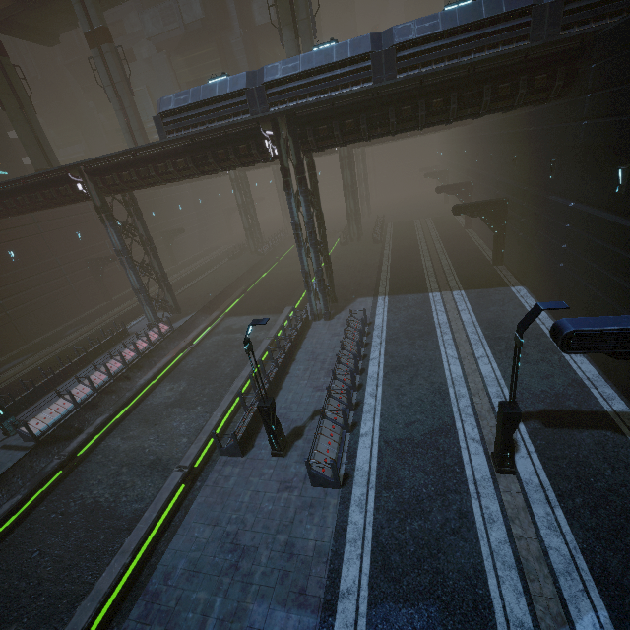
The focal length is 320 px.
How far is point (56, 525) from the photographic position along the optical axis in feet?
40.2

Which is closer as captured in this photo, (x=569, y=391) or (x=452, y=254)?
(x=569, y=391)

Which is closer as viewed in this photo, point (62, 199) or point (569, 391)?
point (569, 391)

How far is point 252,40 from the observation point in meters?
37.0

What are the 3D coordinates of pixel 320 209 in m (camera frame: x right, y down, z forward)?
(0.35, -6.88, 20.47)

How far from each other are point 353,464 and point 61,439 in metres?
15.0

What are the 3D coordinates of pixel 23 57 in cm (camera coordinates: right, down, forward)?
(-4653, -4104, 5022)

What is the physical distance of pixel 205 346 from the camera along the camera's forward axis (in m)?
23.5

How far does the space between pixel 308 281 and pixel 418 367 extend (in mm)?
8760

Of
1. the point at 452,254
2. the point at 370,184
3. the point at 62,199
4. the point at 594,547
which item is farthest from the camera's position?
the point at 370,184

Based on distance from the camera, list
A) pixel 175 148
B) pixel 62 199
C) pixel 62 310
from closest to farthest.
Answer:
1. pixel 175 148
2. pixel 62 199
3. pixel 62 310

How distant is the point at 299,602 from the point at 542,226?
64.1 ft

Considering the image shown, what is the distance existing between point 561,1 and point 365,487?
61.2 feet

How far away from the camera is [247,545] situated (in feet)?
30.3

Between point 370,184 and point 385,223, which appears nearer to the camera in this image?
point 385,223

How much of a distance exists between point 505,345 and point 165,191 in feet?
152

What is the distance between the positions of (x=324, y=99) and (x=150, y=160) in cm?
1089

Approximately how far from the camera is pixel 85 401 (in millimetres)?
17625

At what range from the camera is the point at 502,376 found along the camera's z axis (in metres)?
13.5

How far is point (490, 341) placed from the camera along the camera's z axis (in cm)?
1593

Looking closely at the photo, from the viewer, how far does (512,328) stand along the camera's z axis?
16.6 meters

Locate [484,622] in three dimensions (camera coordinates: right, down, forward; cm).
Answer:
(373, 675, 691)

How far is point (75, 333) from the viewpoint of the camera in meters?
27.8
